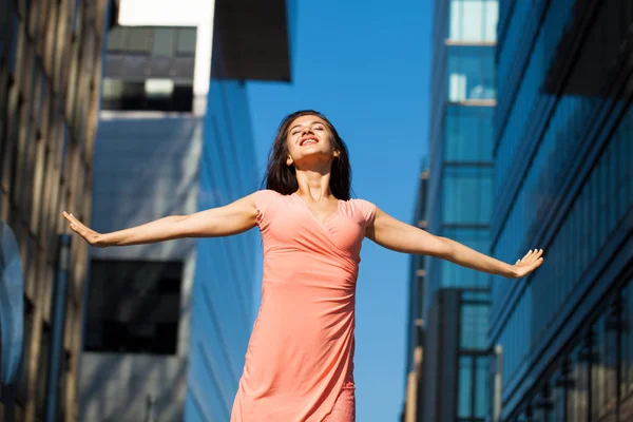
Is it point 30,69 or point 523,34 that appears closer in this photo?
point 30,69

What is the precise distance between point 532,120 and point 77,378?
19.4 m

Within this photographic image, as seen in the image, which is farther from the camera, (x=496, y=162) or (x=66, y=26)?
(x=496, y=162)

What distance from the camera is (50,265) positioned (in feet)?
129

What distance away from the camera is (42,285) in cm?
3844

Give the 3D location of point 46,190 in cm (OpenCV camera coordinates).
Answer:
(-759, -58, 3900)

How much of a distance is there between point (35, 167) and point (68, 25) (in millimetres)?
5848

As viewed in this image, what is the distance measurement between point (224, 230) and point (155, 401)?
227 ft

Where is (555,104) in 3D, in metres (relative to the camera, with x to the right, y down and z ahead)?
(7.97, -3.53, 46.16)

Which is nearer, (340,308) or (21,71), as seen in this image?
(340,308)

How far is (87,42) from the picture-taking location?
45500 mm

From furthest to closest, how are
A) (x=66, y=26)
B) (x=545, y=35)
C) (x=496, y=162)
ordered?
1. (x=496, y=162)
2. (x=545, y=35)
3. (x=66, y=26)

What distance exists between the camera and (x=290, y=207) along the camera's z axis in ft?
19.6

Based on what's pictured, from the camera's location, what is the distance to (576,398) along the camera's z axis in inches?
1636

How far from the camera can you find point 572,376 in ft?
139

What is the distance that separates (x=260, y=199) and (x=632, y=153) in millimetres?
27446

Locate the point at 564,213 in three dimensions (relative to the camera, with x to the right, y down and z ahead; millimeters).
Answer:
(7874, 84, 43875)

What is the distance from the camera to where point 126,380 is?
254 ft

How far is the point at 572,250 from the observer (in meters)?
41.8

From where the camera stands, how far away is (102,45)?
4859 centimetres

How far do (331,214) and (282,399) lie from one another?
85 centimetres

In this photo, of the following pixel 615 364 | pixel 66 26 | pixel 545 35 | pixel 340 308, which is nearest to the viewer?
pixel 340 308

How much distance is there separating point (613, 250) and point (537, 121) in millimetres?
16537
